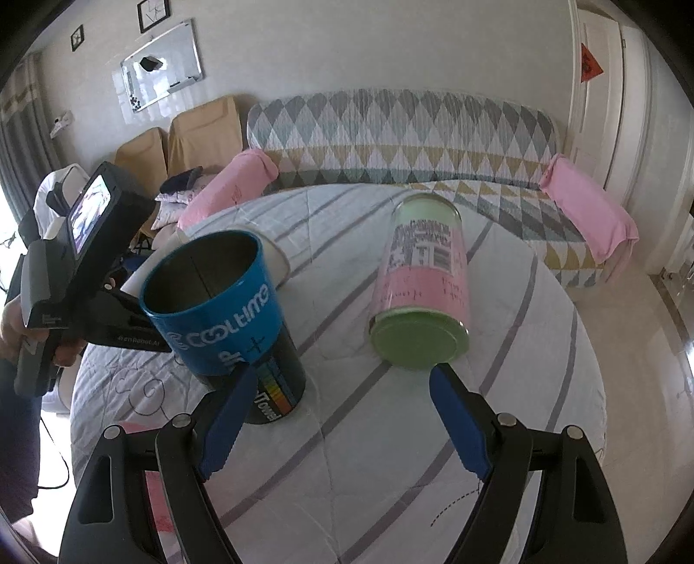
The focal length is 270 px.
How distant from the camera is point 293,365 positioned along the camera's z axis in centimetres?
15.3

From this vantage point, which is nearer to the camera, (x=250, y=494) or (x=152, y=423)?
(x=250, y=494)

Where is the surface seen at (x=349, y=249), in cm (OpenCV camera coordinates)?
(0.7, -4.8, 26.8)

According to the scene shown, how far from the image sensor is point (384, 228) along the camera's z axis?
0.285 meters

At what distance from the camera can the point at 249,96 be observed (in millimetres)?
1046

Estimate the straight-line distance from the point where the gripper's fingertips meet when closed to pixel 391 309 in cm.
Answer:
4.2

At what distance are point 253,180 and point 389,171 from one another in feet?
1.971

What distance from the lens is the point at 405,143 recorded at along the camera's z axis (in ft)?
3.381

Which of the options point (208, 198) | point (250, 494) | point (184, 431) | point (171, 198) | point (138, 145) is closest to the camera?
point (184, 431)

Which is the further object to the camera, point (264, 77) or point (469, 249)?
point (264, 77)

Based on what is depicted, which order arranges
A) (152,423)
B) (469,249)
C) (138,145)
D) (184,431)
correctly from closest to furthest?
(184,431)
(152,423)
(469,249)
(138,145)

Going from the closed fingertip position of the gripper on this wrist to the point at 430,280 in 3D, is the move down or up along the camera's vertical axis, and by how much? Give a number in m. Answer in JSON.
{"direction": "up", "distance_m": 0.046}

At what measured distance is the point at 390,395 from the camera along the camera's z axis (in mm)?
168

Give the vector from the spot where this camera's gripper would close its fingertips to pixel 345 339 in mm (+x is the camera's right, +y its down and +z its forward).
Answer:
(2, -5, 71)

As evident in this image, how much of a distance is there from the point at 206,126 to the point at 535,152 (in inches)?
67.65

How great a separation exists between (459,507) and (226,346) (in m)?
0.157

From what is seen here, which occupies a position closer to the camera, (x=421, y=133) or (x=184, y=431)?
(x=184, y=431)

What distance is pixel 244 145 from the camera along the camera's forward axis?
3.786 feet

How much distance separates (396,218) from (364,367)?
0.399ft

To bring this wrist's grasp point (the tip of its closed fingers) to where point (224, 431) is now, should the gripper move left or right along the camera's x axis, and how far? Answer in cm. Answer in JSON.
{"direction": "left", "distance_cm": 4.1}

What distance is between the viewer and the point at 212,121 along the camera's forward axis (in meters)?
1.075

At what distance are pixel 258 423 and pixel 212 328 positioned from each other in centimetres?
9.2

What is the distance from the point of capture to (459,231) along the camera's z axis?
0.190 meters

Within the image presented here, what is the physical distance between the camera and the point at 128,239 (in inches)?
4.92

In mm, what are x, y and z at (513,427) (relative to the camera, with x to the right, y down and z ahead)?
(55, 41, 65)

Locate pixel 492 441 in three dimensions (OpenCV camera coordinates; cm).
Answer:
(4.6, 4.4, 6.4)

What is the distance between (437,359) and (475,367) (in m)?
0.035
